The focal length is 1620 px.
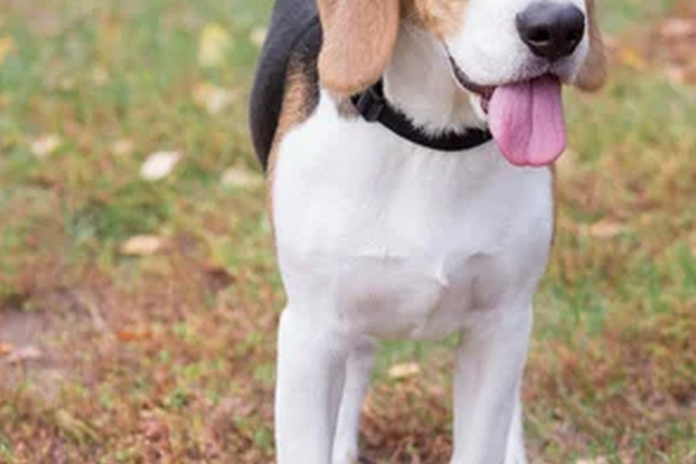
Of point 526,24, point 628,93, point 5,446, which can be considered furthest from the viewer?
point 628,93

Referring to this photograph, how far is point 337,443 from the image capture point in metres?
3.64

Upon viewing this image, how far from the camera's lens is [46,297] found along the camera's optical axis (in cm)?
449

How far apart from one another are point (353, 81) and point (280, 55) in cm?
64

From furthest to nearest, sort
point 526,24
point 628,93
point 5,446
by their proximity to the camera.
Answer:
point 628,93 > point 5,446 > point 526,24

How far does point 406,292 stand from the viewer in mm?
2855

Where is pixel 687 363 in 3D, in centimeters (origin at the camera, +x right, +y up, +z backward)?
(84, -33, -398)

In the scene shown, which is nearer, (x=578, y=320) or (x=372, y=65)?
(x=372, y=65)

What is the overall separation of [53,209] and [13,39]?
1.50 meters

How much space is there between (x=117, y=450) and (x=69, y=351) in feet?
1.95

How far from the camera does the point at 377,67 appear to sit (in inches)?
106

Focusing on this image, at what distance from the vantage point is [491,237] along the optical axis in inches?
112

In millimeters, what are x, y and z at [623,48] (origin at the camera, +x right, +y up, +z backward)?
(1035, 689, -6025)

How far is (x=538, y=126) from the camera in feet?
8.67

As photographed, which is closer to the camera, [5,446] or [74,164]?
[5,446]

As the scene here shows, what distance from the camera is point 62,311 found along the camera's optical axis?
4.41 meters

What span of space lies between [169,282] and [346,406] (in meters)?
0.95

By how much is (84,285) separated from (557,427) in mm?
1446

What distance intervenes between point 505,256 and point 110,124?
278 centimetres

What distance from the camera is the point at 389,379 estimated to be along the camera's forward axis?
3971mm

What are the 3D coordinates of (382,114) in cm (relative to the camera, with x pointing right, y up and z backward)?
(6, 20, -280)

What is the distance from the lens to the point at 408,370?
3979 millimetres
